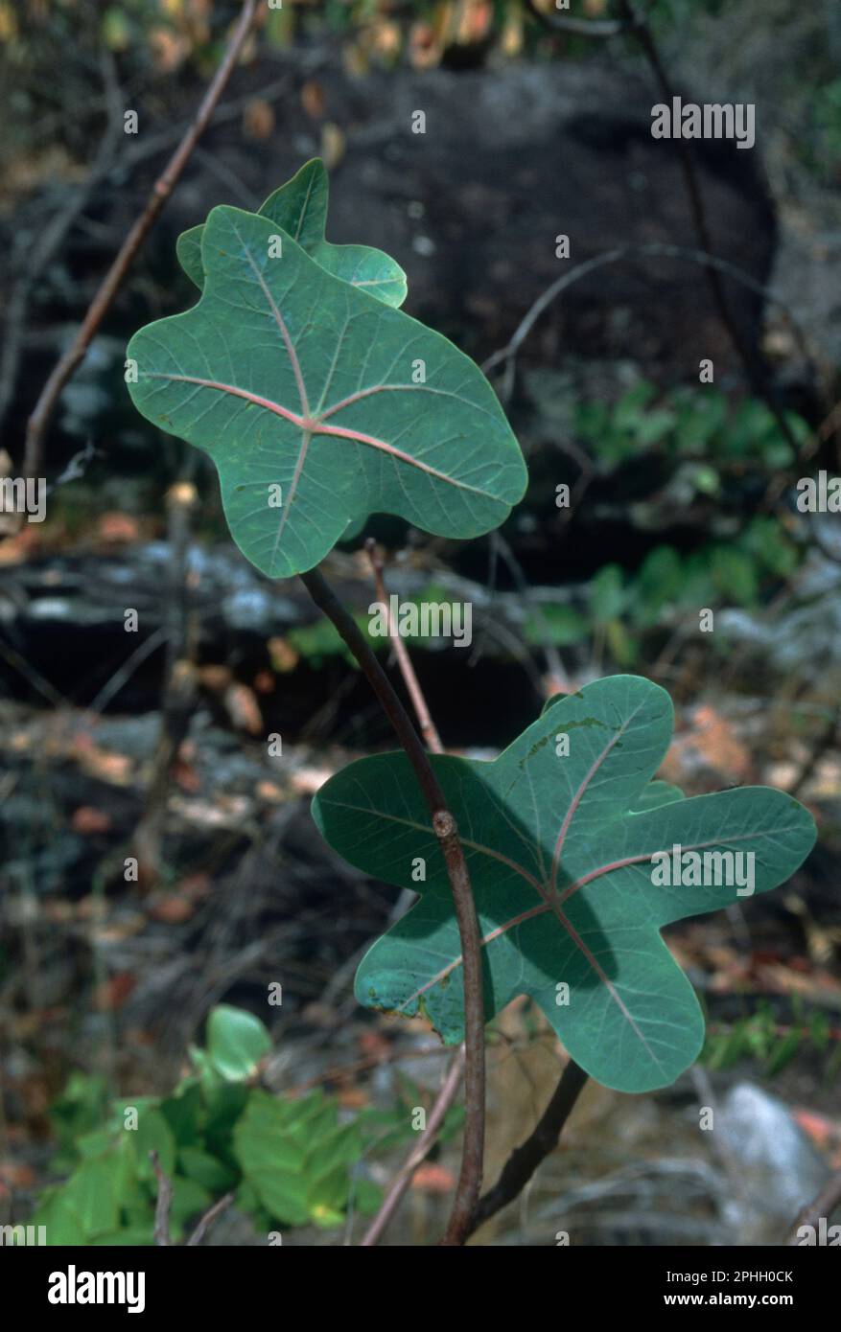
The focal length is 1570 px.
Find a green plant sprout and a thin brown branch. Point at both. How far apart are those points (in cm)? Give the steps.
Green plant sprout: at (414, 816), depth ≈ 55.4 cm
Thin brown branch: at (460, 899), depth ≈ 54.3 cm
Gap across the image ≈ 3.2 cm
Depth gap = 55.4 − 54.3 = 1.1 cm
Total distance = √(gap across the image² + depth gap²) = √(3.2² + 1.1²) = 3.4 cm
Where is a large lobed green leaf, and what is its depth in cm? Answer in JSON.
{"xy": [557, 880], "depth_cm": 56.4}
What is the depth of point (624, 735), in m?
0.546
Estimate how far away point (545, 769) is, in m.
0.554
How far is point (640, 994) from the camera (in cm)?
55.2
